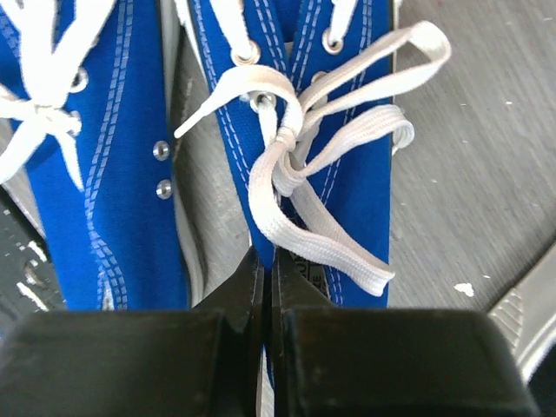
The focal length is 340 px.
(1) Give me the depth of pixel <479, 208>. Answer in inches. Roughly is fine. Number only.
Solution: 7
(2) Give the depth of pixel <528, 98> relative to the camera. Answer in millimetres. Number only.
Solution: 160
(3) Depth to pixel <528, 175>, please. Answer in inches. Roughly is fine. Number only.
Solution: 7
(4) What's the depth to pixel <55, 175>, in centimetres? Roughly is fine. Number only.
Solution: 15
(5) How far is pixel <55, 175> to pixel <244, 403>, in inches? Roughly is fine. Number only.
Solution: 5
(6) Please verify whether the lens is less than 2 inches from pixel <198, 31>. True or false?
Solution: false
